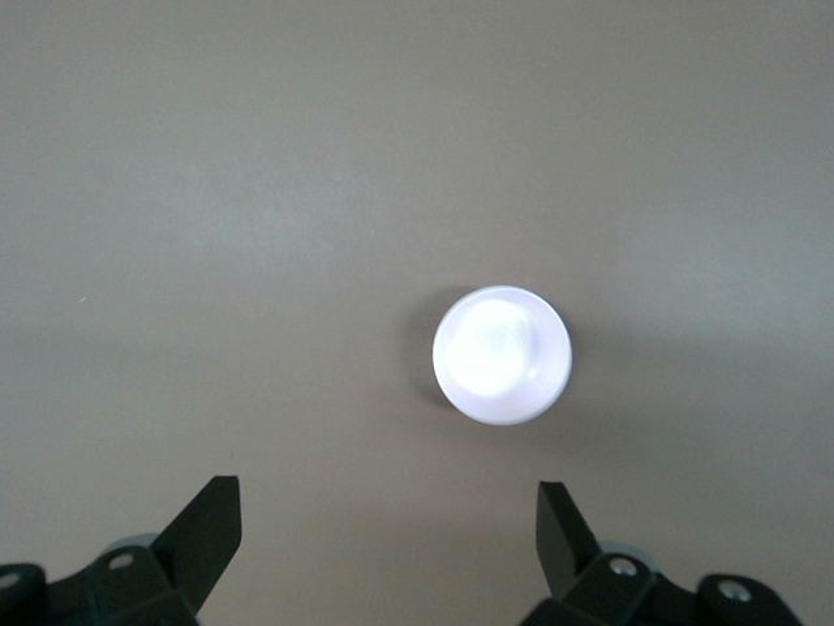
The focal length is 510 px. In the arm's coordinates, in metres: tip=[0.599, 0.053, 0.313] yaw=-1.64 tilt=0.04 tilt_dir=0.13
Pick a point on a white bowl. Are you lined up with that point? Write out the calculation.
White bowl: at (502, 352)
Going straight down, the gripper lands at: (413, 369)
Offset right in the image ~ 0.082 m
Offset up in the image ~ 0.015 m
Image right, in the arm's axes = (cos(yaw), sin(yaw)) = (cos(-1.64), sin(-1.64)) = (-0.069, -0.998)
Image up, in the arm's axes = (-sin(yaw), cos(yaw)) = (0.998, -0.069)
Move = offset right * image right + offset up * image up = 0.082 * (-0.069, -0.998) + 0.015 * (0.998, -0.069) = (0.009, -0.083) m
Target = tip + move = (0.599, 0.053) + (0.009, -0.083) = (0.608, -0.030) m
Length of the move = sqrt(0.009**2 + (-0.083)**2) = 0.083 m
Lined up (within 0.02 m)? 0.083 >= 0.02, so no
